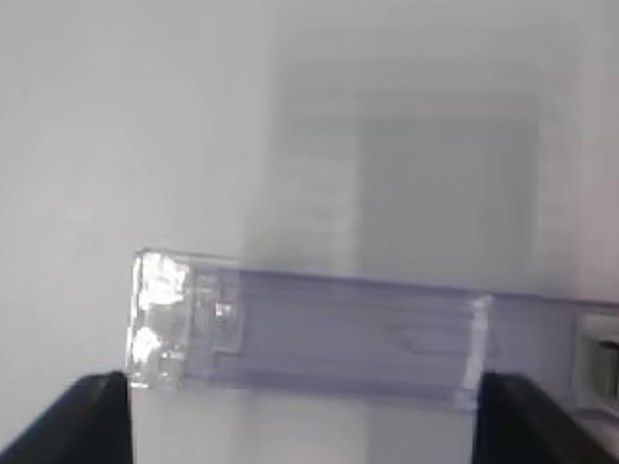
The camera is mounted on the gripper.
By my estimate, the spot at pixel 263,49 is 265 mm from the camera.
The spot at pixel 85,439 sits 98 mm from the camera.
The image puts the spot at pixel 562,187 at a depth of 272 mm.
Seen from the camera, the spot at pixel 573,164 lies at a depth of 272 mm.
Looking through the camera, the spot at pixel 332,176 is about 268 mm away.
